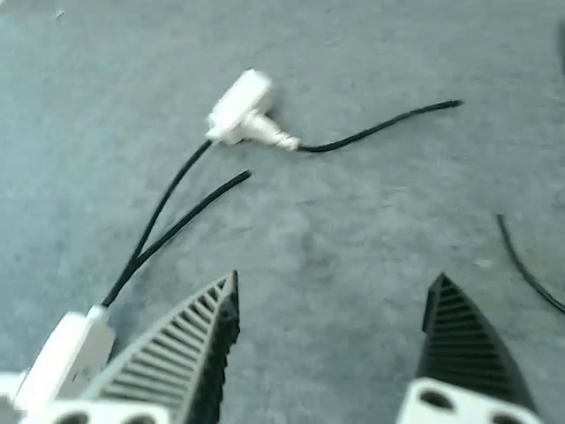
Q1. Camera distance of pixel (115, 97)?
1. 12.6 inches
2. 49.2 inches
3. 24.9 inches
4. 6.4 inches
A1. 1

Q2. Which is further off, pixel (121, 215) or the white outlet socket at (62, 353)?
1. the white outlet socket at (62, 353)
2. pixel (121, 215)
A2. 2

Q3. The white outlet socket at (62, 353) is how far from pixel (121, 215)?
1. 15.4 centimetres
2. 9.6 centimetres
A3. 2

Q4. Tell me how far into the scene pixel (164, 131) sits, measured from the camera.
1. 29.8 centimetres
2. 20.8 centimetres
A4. 1

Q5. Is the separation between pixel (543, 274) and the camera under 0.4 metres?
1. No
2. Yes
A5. 2

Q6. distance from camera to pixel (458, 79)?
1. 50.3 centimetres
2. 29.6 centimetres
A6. 2

